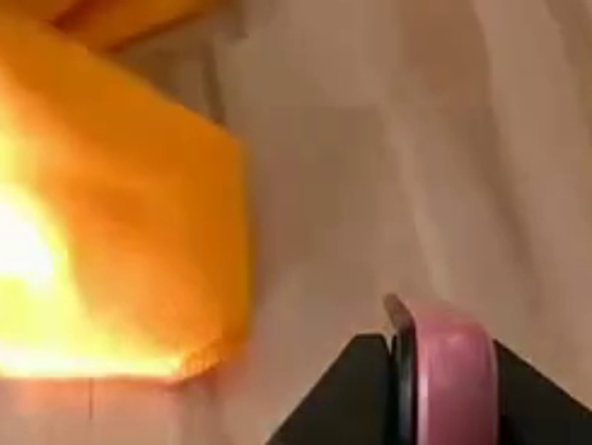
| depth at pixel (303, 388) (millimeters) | 249 |
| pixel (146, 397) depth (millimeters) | 253 |
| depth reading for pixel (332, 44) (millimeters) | 315 |
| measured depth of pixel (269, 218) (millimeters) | 280 |
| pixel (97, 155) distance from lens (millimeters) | 240 |
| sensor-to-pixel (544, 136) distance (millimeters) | 286 |
